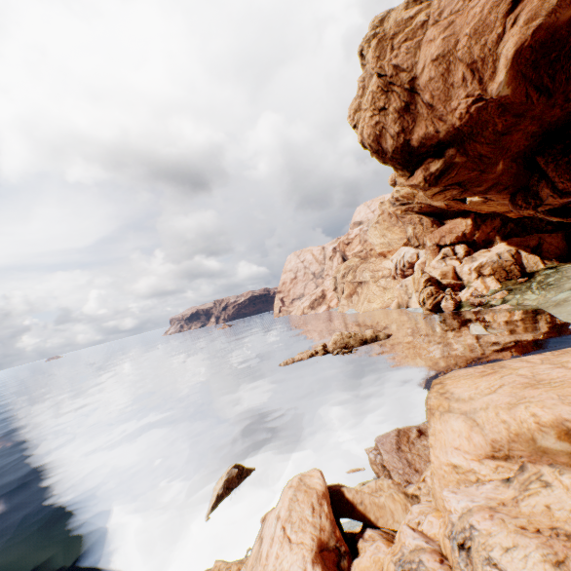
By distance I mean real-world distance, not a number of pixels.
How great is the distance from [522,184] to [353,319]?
46813 mm

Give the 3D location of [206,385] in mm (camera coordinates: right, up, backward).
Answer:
(-11631, -14817, -46111)

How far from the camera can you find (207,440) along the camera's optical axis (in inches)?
1044

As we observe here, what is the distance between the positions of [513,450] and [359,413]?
20.5 meters

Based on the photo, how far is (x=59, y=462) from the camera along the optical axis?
100ft

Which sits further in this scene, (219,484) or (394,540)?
(219,484)

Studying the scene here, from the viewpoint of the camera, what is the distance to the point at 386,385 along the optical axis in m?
28.3

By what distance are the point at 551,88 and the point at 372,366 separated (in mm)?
28203

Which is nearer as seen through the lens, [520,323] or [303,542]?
[303,542]

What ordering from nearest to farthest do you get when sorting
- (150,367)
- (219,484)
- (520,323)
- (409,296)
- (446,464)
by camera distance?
(446,464) < (219,484) < (520,323) < (409,296) < (150,367)

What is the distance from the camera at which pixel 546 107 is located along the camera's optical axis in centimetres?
2360

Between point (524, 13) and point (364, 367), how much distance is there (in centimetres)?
3185

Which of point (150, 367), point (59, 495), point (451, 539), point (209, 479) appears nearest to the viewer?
point (451, 539)

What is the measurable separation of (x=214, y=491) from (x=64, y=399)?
62.8m

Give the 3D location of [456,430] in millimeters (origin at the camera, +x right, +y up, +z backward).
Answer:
(3300, -2792, -5848)

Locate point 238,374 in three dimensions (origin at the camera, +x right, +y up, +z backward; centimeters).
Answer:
(-715, -1374, -4775)

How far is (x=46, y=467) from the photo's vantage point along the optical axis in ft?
98.9

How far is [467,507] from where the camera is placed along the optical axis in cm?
477

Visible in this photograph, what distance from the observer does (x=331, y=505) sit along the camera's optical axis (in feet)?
26.0

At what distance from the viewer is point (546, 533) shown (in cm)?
386

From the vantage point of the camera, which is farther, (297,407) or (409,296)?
(409,296)

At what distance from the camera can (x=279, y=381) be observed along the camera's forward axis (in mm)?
38429

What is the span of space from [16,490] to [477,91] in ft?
162
